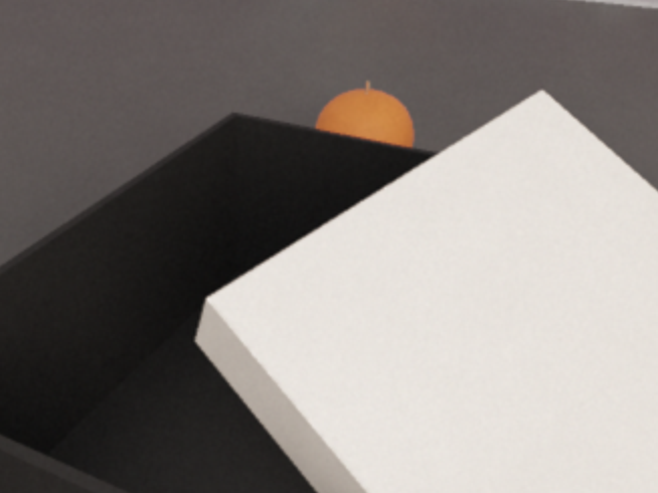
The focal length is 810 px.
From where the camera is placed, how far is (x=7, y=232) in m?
0.610

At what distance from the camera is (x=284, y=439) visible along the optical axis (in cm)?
28.8

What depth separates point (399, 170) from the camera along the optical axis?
0.486 meters

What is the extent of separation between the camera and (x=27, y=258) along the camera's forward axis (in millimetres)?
358

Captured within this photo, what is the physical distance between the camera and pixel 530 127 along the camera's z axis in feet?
1.200

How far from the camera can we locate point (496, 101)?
2.941 ft
